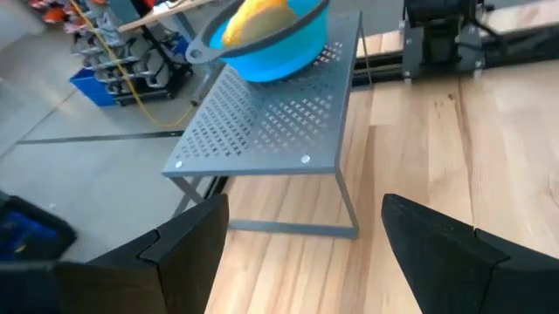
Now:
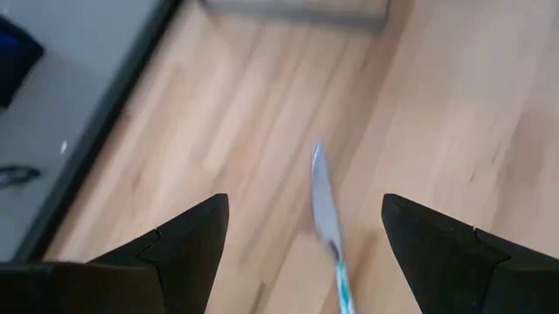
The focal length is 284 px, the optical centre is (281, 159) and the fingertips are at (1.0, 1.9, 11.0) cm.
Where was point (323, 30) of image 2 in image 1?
[315, 235]
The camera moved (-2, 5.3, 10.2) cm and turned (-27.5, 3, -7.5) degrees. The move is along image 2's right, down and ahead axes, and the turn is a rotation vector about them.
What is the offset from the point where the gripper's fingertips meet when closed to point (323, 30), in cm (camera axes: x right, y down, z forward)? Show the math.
Same point in image 1: (315, 235)
Lens distortion: small
Corrected for the turn = (315, 235) rotated by (27.5, -3, 7.5) degrees = (298, 99)
Shift in y = 99 − 30 = 69 px
Pixels from centre = 99 − 159 = -60 px
Depth = (focal length × move down − pixels from centre × move ahead) / shift = (284 × 5.3 − (-60) × 10.2) / 69 = (1505.2 − (-612)) / 69 = 2117.2 / 69 = 30.7 cm
Right of the camera = (x − centre x) × depth / focal length = (323 − 281) × 30.7 / 284 = 4.5 cm
Down from the camera = (y − centre y) × depth / focal length = (30 − 159) × 30.7 / 284 = -13.9 cm
From the fingertips = (right, down, depth) − fingertips = (4.5, -13.9, 30.7) − (1.0, 1.9, 11.0) = (3.5, -15.8, 19.7) cm
If I closed now, would that point be between the fingertips? no
